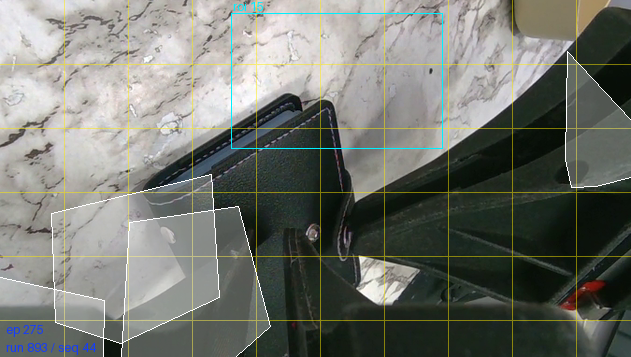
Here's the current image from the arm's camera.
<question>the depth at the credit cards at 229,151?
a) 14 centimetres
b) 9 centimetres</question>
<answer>a</answer>
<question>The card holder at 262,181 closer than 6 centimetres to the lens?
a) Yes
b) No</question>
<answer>b</answer>
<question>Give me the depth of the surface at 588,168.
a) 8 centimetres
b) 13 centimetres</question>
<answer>b</answer>
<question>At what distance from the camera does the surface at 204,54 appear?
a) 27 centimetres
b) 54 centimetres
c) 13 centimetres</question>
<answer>c</answer>
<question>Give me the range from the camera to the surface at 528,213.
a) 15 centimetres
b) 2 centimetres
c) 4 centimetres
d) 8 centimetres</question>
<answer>a</answer>
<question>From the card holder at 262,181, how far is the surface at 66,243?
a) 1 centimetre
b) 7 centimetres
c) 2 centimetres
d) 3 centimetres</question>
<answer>b</answer>
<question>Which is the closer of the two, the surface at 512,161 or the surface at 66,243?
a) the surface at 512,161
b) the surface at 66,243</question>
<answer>b</answer>
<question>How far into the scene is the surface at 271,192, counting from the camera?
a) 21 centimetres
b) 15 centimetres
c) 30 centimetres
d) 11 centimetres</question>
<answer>b</answer>
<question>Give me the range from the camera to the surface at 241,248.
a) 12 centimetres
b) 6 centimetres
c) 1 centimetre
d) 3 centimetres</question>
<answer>a</answer>
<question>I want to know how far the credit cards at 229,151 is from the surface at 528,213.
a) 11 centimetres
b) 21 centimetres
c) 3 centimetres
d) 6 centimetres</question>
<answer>a</answer>
